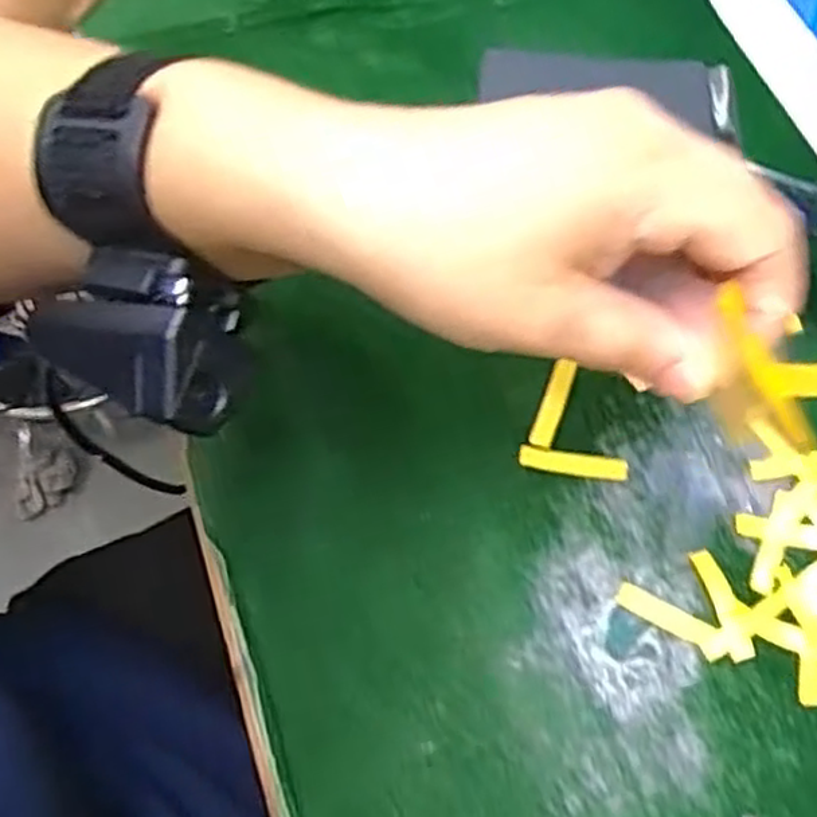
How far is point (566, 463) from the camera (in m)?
0.320
